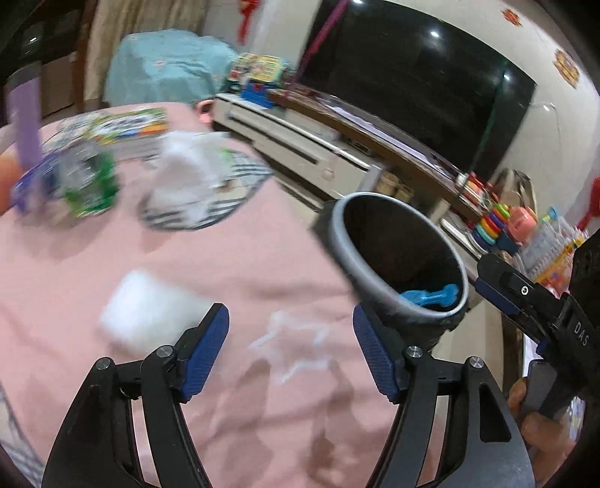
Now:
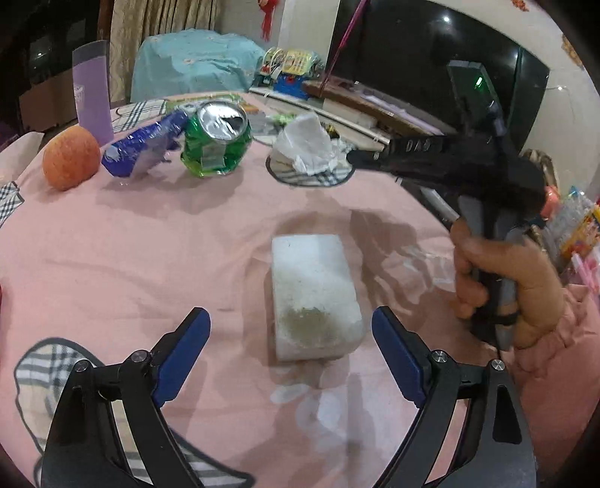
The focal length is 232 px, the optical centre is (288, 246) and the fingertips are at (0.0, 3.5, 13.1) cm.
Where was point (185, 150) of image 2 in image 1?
[65, 189]
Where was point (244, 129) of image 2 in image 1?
[100, 170]
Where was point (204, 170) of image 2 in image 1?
[82, 210]
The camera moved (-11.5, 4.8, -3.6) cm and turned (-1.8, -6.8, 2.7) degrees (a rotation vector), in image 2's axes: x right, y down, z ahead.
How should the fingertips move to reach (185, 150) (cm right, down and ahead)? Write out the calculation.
In image 1: (65, 189)
Lens distortion: too large to triangulate
Estimated depth ≈ 20.7 cm
Right of the camera ≈ -10.7 cm
Down from the camera ≈ -9.9 cm
Offset = (right, down, depth) - fingertips = (-10.7, -9.9, 20.7) - (0.0, 3.5, 13.1) = (-10.7, -13.4, 7.6) cm
Would closing now pinch that exact spot? no
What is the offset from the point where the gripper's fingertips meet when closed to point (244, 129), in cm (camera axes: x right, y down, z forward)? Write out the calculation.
In image 1: (100, 170)
Lens distortion: too large to triangulate
Estimated depth ≈ 19.9 cm
Right of the camera ≈ -4.2 cm
Down from the camera ≈ -11.2 cm
Offset = (right, down, depth) - fingertips = (-4.2, -11.2, 19.9) - (0.0, 3.5, 13.1) = (-4.2, -14.7, 6.8) cm
Would closing now pinch that exact spot? no
